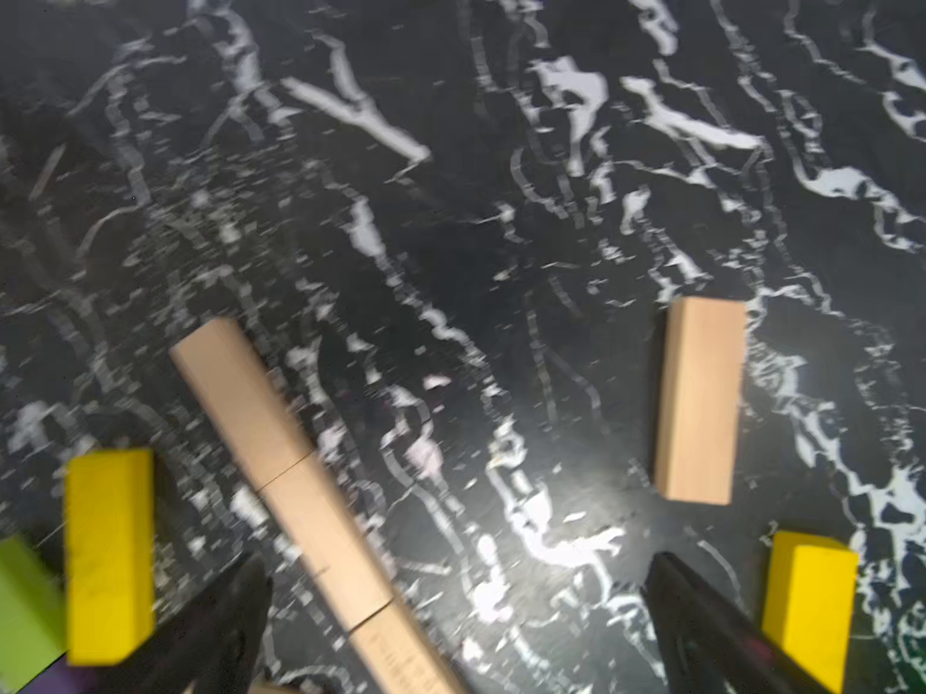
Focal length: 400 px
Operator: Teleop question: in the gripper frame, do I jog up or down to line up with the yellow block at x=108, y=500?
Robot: down
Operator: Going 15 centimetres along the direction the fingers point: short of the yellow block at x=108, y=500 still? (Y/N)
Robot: N
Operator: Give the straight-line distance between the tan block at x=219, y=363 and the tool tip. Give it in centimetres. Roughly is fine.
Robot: 16 centimetres
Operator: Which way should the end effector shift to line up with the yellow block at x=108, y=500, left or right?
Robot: left
